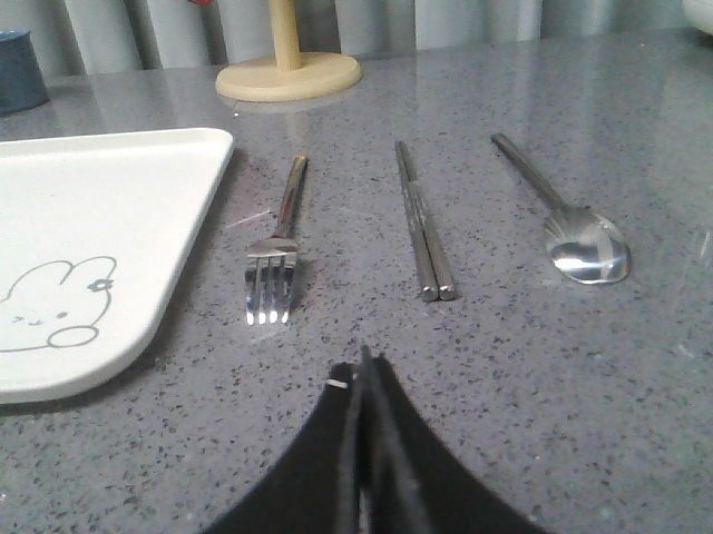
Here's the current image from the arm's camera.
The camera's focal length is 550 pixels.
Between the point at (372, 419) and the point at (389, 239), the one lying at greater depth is the point at (389, 239).
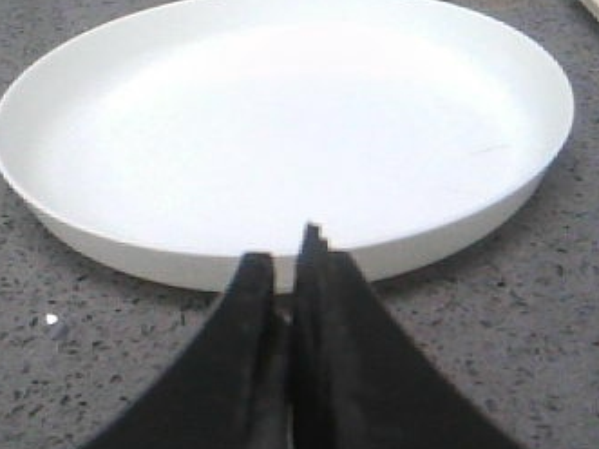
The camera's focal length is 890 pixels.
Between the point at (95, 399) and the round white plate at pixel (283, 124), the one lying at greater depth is the round white plate at pixel (283, 124).
